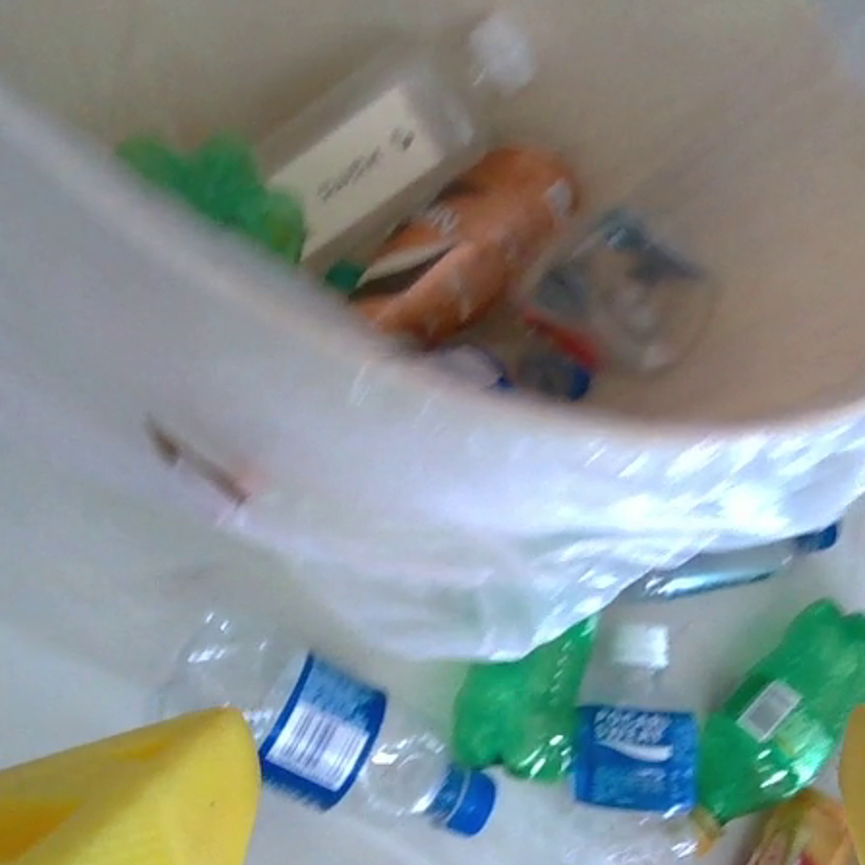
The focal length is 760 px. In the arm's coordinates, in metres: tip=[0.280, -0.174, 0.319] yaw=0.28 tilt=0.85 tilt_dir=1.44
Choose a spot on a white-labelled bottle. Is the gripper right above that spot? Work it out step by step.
White-labelled bottle: pixel (370, 146)
Going straight down, the gripper lands at: (296, 722)
Gap right in the image ≈ 0.000 m
Gap up in the image ≈ 0.222 m
Image right, in the arm's axes = (cos(yaw), sin(yaw)) = (cos(0.28), sin(0.28)) = (0.961, 0.276)
Image up, in the arm's axes = (-sin(yaw), cos(yaw)) = (-0.276, 0.961)
Move = gap right × image right + gap up × image up = 0.000 × (0.961, 0.276) + 0.222 × (-0.276, 0.961) = (-0.061, 0.213) m
Goal = tip + move = (0.280, -0.174) + (-0.061, 0.213) = (0.219, 0.039) m
Length of the move = √((-0.061)² + 0.213²) = 0.222 m
Lined up (within 0.02 m)? 0.222 ≥ 0.02, so no
